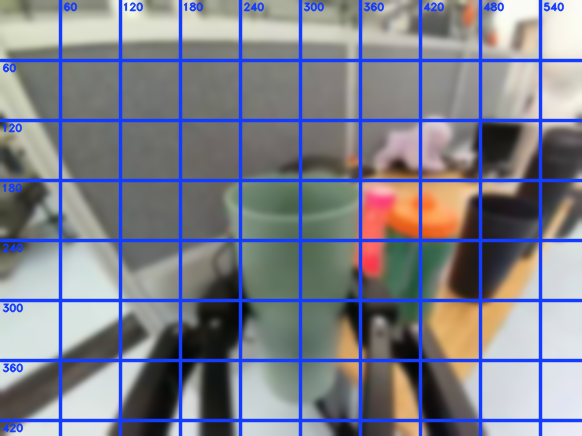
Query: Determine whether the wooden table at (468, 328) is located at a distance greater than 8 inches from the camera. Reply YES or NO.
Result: YES
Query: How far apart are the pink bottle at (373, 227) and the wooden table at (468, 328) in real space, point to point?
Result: 8.0 inches
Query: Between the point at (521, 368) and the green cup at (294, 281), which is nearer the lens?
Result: the green cup at (294, 281)
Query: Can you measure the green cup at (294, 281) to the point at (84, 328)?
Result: 65.6 inches
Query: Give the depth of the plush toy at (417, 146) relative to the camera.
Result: 31.0 inches
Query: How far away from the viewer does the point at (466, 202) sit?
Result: 25.4 inches
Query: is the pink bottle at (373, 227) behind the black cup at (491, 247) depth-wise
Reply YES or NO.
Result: YES
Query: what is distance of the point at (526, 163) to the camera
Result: 25.8 inches
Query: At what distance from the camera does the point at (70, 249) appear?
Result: 76.8 inches
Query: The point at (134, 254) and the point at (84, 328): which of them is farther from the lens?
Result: the point at (84, 328)
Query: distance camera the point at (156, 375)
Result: 3.7 inches
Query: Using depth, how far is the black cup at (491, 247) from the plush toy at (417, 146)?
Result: 24.1 inches
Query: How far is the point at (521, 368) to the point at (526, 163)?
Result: 31.3 inches
